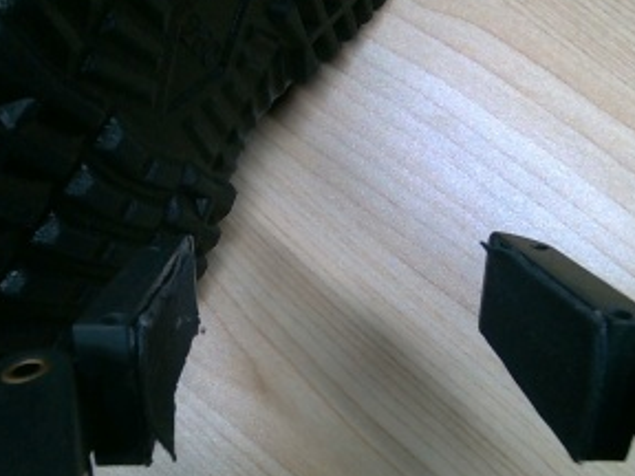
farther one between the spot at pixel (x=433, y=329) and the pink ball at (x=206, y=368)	Pink ball not found.
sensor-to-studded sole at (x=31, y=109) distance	7 centimetres.
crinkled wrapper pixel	Not found.
